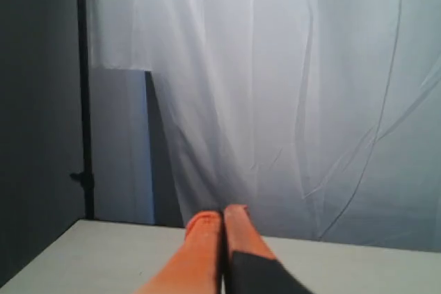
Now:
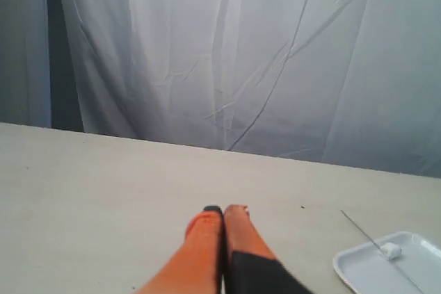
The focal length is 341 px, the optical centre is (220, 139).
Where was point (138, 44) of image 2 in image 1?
[225, 139]
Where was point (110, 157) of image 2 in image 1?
hidden
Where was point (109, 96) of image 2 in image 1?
[202, 184]
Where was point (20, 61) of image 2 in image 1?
[128, 159]
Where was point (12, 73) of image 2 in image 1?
[122, 169]
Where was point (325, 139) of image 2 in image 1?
[434, 220]
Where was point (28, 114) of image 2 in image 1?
[135, 203]
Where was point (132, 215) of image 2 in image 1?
out of view
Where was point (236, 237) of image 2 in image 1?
on the gripper
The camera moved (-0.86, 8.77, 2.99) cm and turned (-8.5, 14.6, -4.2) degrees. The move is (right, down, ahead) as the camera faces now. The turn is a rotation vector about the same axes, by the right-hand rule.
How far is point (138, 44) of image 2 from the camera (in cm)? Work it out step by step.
In image 1: (225, 139)
Lens distortion: small
Corrected for the turn = (225, 139) rotated by (8.5, -14.6, 4.2) degrees = (138, 84)
Shift in y = 84 - 44 = 40 px
Pixels from centre = 84 - 139 = -55 px
Depth = (focal length · move down - pixels from centre · move ahead) / shift = (341 · 8.77 - (-55) · 2.99) / 40 = (2990.57 - (-164.45)) / 40 = 3155.02 / 40 = 78.9 cm
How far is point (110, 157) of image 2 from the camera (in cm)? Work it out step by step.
In image 1: hidden, so can't triangulate
Estimated depth ≈ 61.5 cm
